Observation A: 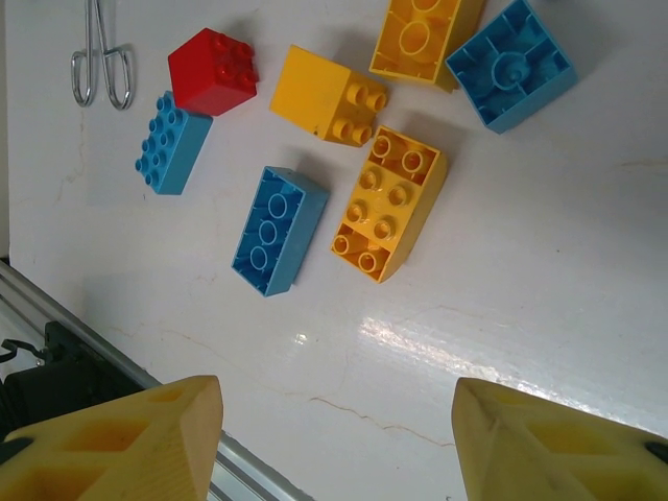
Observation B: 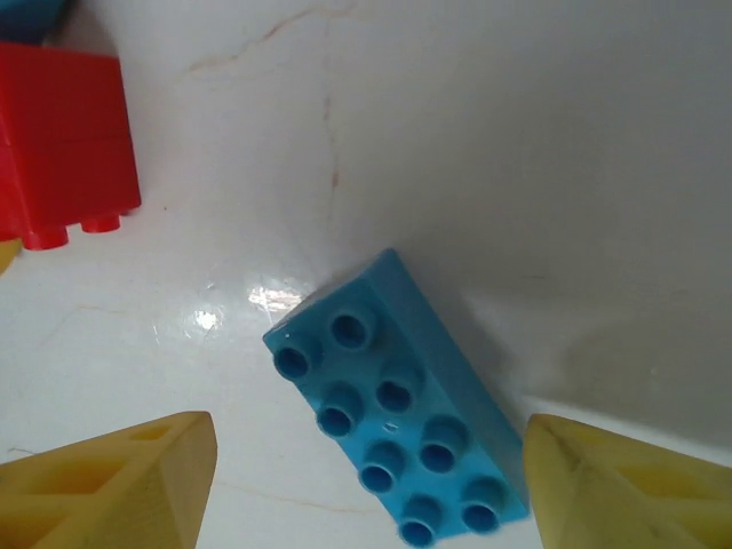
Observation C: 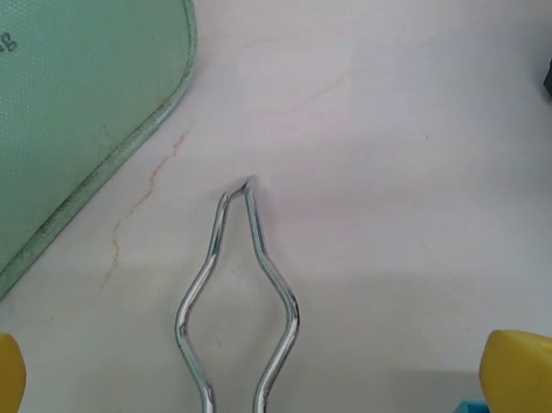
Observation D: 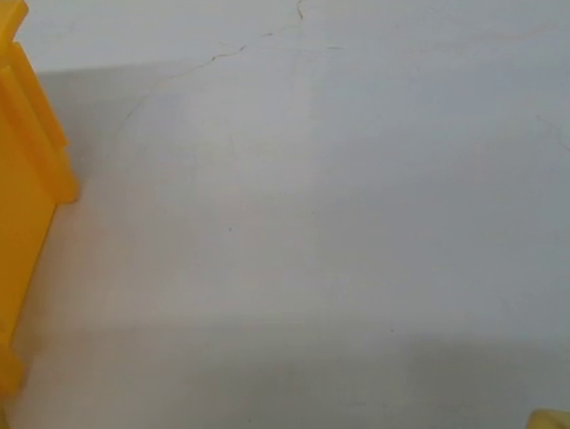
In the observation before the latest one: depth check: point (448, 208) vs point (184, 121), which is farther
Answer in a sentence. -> It's point (184, 121).
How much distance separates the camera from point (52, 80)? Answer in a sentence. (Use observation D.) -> The camera is 297 millimeters from point (52, 80).
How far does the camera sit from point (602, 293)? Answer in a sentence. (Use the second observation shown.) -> I'd say 92 millimeters.
